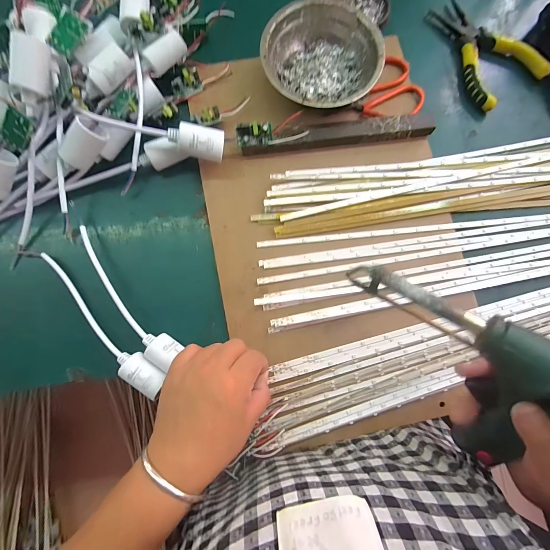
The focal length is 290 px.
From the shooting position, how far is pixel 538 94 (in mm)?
341

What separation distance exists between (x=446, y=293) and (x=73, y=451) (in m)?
1.151

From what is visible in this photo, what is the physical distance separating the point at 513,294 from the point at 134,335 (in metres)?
0.396

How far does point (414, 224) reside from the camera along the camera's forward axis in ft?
1.046

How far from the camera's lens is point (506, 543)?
0.162m

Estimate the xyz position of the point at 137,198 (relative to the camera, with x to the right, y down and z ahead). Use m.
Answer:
(-0.152, -0.085, 0.334)

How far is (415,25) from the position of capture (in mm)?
358

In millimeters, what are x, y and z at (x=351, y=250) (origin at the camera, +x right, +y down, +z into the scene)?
(83, -27, 314)

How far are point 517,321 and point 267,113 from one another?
355 mm

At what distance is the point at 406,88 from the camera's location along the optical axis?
1.115 feet

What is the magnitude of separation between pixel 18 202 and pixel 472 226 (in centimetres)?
48.9

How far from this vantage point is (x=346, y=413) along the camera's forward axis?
283 mm

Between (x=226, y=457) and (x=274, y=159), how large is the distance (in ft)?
0.959

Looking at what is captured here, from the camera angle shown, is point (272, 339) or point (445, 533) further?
point (272, 339)

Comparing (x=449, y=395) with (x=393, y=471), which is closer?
(x=393, y=471)

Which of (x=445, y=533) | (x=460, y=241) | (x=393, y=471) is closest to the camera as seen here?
(x=445, y=533)

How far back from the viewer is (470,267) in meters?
0.308

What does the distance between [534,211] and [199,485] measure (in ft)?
1.401

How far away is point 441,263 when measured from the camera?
311 millimetres

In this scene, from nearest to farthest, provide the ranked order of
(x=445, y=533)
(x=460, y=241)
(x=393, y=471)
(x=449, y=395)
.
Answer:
1. (x=445, y=533)
2. (x=393, y=471)
3. (x=449, y=395)
4. (x=460, y=241)

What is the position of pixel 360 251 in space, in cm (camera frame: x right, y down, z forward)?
(9.3, -2.6, 31.4)

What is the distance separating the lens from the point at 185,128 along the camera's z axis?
0.943 feet
